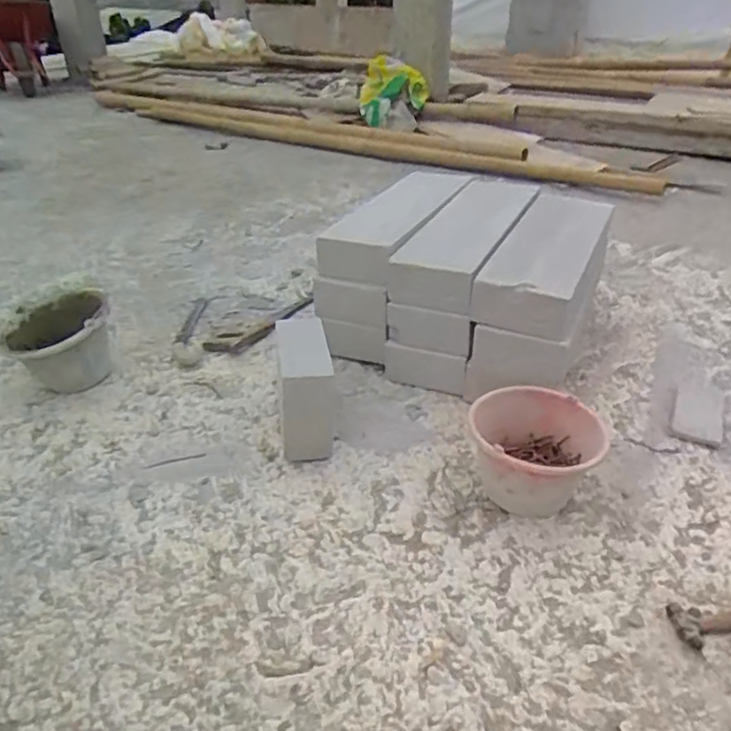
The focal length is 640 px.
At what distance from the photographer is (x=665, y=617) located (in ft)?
3.330

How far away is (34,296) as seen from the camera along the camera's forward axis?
181.1 centimetres

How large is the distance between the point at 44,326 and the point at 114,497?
0.467m

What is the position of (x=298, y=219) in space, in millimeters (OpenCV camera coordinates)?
(-251, -549, 2402)

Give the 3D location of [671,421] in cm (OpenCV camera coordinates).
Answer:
(67.9, 12.5, 142.2)

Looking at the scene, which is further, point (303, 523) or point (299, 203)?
point (299, 203)

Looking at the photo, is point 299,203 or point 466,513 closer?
point 466,513

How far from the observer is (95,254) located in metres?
2.000

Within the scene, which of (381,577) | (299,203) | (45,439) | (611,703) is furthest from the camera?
(299,203)

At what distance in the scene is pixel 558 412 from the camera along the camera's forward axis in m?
1.240

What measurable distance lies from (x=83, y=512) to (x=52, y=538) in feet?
0.225

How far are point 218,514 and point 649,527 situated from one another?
793mm

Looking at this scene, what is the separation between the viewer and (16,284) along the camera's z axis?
71.21 inches

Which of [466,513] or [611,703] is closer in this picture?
[611,703]

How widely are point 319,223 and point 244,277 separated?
1.836 feet

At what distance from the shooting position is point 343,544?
113.9cm

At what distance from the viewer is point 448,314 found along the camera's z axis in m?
1.413

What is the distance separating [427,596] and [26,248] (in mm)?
1704

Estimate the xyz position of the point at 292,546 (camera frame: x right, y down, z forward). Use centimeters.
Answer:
(-12.9, 32.0, 113.4)

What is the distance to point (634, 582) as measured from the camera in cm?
107.4

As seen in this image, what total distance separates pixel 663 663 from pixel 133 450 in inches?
40.23

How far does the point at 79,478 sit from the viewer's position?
124.6cm

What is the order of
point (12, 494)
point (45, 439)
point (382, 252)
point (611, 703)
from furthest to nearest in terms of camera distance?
1. point (382, 252)
2. point (45, 439)
3. point (12, 494)
4. point (611, 703)
